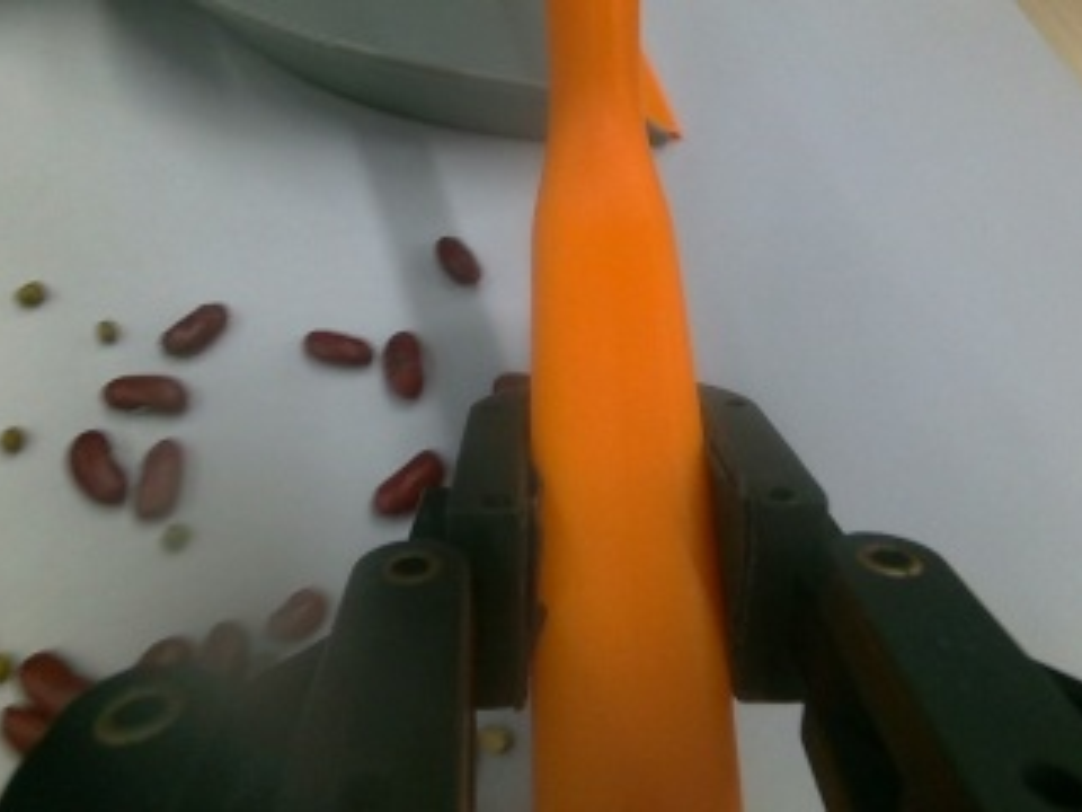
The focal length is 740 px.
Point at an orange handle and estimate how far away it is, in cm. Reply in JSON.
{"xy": [630, 668], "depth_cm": 7.6}
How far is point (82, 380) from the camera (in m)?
0.152
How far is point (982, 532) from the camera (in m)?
0.169
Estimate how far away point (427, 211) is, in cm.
18.8
